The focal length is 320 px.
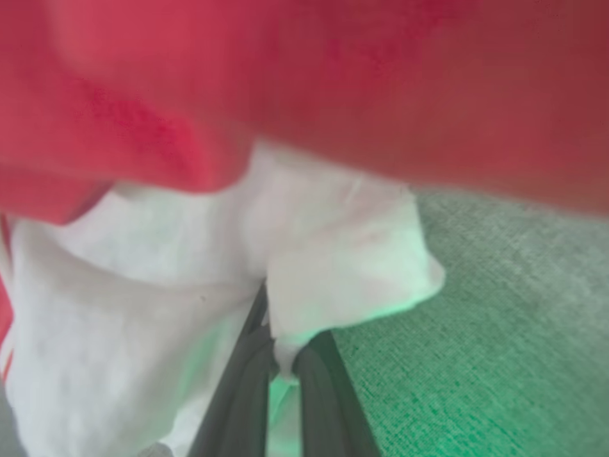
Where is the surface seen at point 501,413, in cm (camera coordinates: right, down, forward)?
(5.4, 5.1, 8.9)

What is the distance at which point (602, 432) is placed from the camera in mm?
85

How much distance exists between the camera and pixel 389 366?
0.095m

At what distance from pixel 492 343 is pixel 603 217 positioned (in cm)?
4.5

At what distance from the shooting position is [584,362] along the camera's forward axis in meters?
0.087

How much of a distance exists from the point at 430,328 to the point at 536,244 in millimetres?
37

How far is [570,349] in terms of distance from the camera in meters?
0.088

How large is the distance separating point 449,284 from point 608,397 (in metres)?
0.049

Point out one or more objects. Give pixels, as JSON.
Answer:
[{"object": "white sleeve", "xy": [137, 306]}]

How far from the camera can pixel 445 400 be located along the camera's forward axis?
92mm

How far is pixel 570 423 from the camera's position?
0.087 m

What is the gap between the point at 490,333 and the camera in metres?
0.091

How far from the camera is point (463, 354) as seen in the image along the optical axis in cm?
9.2

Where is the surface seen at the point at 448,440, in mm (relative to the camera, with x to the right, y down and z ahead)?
(41, 60, 92)
